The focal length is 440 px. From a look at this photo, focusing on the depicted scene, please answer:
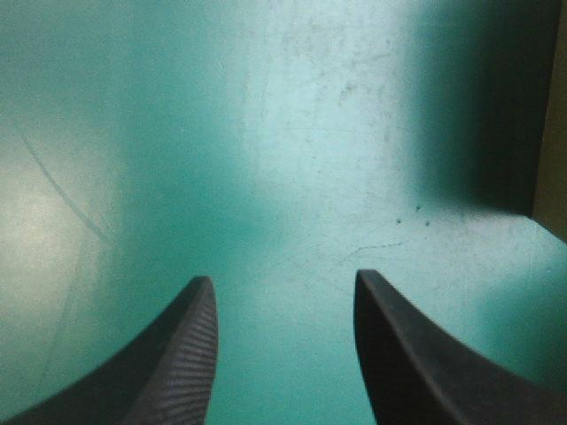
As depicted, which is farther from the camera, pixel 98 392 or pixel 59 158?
pixel 59 158

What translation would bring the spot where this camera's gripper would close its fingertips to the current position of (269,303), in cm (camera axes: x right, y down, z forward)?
(-0.7, 3.1, 12.4)

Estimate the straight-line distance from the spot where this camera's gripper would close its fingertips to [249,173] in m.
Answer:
0.127

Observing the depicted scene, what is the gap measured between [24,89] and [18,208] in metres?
0.060

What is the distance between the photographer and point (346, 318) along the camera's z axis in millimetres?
251

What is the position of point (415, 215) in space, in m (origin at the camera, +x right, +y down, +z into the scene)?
(0.078, 0.014, 0.252)

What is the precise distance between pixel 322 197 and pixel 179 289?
9.3 cm

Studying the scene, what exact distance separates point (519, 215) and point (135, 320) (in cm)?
22.6

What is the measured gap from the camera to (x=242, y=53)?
235mm

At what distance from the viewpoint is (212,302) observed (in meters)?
0.112

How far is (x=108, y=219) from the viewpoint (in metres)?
0.231

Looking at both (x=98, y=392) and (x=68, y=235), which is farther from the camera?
(x=68, y=235)

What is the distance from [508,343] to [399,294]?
0.206m

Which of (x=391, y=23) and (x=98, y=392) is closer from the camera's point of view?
(x=98, y=392)

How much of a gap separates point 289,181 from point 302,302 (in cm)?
6.8

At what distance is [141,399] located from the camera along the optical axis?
0.215ft

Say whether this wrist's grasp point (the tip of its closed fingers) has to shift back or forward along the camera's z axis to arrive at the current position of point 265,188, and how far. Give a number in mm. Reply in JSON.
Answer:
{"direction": "forward", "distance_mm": 121}

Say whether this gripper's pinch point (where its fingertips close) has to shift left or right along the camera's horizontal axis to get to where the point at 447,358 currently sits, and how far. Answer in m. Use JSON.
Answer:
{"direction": "right", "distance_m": 0.027}

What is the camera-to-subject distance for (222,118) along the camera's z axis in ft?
0.773

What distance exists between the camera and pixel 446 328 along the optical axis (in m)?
0.258

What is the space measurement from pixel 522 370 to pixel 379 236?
121 millimetres

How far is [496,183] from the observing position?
0.256 metres

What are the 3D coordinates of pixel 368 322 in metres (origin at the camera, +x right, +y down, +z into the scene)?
(0.021, 0.031, 0.102)

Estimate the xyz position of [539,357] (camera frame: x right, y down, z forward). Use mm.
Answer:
(156, 100, 266)

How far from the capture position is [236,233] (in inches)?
9.45
